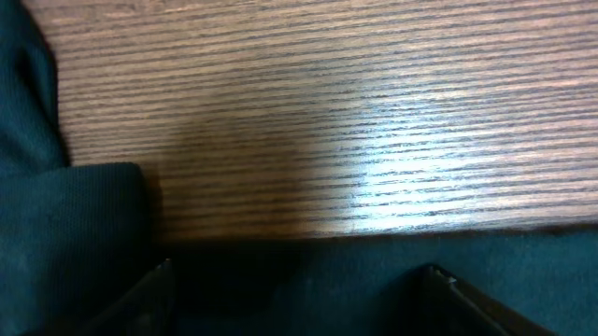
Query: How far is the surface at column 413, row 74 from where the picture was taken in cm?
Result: about 10.5cm
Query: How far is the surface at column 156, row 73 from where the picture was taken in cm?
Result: about 11.1cm
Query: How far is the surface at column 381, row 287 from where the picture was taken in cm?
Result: about 9.9cm
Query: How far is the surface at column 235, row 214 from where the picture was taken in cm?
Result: about 10.7cm
